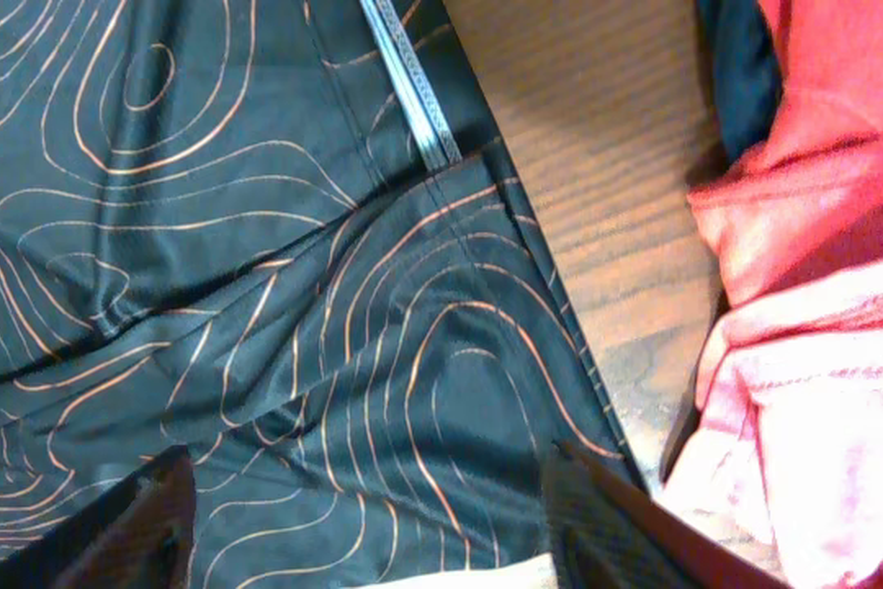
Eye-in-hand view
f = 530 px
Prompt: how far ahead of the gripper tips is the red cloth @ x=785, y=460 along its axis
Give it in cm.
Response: approx. 6.1 cm

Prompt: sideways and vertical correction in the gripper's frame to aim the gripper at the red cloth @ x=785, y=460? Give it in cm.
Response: right: 13.5 cm and down: 4.9 cm

